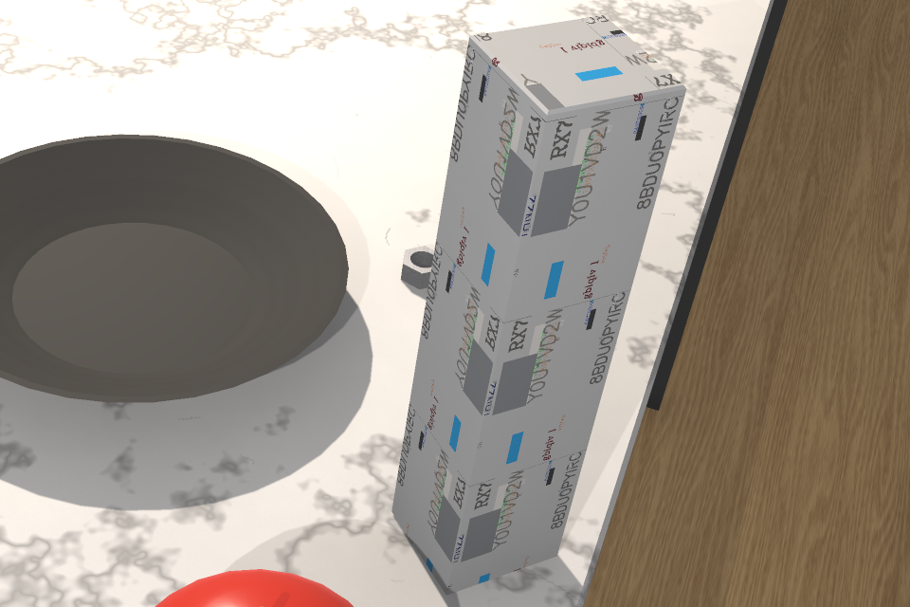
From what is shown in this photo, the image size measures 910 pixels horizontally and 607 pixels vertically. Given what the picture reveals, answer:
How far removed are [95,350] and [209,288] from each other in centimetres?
5.5

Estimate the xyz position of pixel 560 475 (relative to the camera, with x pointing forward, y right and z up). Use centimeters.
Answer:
(45.8, 3.3, -5.4)

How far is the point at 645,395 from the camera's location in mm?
559

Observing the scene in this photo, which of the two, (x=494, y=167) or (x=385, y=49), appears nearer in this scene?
(x=494, y=167)

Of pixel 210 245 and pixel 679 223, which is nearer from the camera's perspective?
pixel 210 245

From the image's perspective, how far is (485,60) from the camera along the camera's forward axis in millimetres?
374

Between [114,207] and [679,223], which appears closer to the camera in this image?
[114,207]

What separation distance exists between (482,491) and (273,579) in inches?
3.37

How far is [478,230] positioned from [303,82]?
1.056 ft

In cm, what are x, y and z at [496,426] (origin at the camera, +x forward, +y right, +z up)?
(42.5, 1.2, -3.6)

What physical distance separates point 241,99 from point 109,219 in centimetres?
11.6

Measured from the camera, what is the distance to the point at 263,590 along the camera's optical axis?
0.371 m

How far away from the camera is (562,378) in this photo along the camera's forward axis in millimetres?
426

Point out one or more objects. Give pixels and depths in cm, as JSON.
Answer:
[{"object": "nut", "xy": [417, 266], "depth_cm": 58.6}]

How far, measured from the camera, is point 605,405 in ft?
1.807

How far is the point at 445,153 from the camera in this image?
667mm

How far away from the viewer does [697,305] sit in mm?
1665

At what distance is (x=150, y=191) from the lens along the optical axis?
596mm
